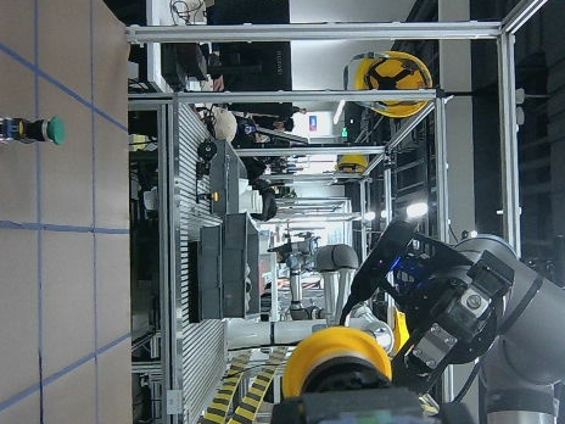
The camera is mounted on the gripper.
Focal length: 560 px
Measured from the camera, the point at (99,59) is 1.19 m away.
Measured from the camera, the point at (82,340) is 1.05 m away.
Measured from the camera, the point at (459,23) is 1.22 m away.
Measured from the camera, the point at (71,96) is 1.04 m away.
